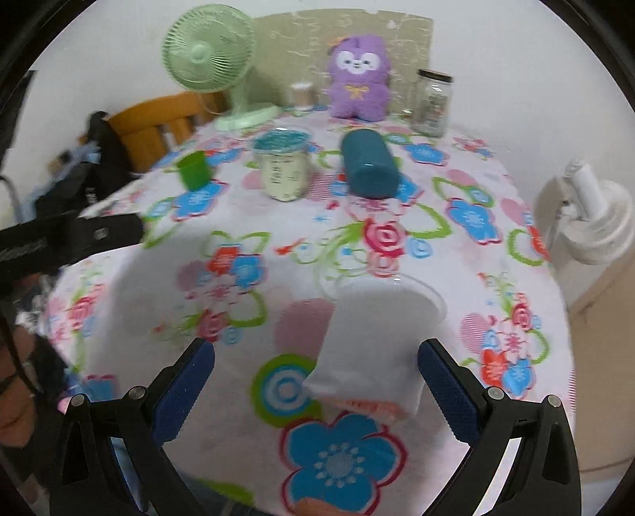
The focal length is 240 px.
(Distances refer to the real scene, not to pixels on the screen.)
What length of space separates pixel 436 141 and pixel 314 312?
430 millimetres

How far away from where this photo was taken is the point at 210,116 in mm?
580

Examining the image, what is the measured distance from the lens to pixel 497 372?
14.8 centimetres

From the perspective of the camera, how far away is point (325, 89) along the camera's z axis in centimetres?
50.1

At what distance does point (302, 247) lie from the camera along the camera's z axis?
0.784 feet

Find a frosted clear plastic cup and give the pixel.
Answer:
[372, 341]

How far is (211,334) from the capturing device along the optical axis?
188 mm

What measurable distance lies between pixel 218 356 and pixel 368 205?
0.223m

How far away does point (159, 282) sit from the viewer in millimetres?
224

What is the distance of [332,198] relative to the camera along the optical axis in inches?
11.14

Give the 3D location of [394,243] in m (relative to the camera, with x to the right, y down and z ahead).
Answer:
(0.079, -0.028, 0.235)

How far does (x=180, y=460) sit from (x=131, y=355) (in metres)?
0.110

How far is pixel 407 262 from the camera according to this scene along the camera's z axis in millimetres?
220

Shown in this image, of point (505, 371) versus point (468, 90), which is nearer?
point (505, 371)

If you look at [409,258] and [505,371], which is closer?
[505,371]

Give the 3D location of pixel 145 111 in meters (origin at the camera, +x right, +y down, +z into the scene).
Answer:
(-0.605, -0.566, 0.564)

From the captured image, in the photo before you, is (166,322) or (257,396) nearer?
(257,396)

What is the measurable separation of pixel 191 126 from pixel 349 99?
54.7 centimetres
